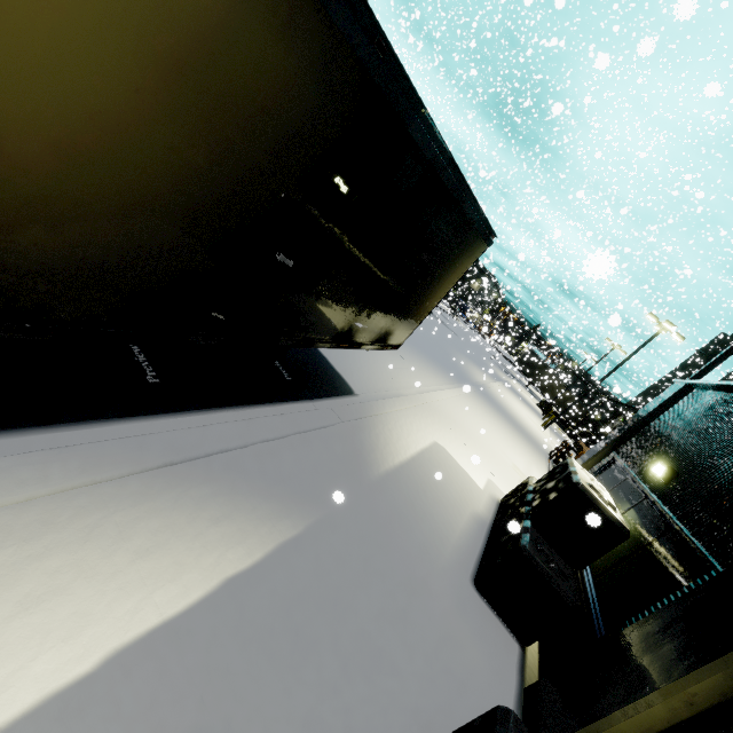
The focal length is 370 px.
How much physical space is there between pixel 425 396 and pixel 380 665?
8.12 meters

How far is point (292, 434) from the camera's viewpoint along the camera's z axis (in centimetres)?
491

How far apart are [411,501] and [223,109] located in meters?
5.38

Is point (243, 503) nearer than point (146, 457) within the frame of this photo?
No

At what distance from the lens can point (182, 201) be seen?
7.89 feet

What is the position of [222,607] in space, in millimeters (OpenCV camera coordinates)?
(-1058, 1774, 2697)

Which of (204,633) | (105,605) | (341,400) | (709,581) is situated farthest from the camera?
(341,400)

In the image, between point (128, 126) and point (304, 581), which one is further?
point (304, 581)

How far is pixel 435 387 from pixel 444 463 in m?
6.04

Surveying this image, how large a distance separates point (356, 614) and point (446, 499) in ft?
11.7

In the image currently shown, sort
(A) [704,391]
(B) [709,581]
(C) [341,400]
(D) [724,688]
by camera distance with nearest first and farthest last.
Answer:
(D) [724,688], (B) [709,581], (C) [341,400], (A) [704,391]

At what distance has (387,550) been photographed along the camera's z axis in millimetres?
4477

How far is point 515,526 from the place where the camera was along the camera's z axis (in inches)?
167

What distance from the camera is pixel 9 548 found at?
2.15 meters

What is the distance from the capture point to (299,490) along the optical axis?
13.8ft

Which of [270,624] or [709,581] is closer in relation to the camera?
[270,624]

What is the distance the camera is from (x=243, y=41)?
1985 millimetres

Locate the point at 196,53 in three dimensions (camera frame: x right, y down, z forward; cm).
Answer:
(-88, -161, 189)

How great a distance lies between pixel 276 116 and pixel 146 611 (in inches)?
131

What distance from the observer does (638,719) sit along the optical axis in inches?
120

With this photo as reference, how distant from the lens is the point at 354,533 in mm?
4293

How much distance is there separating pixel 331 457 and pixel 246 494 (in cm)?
167

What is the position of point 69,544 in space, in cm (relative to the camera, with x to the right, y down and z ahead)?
(-191, 115, 236)
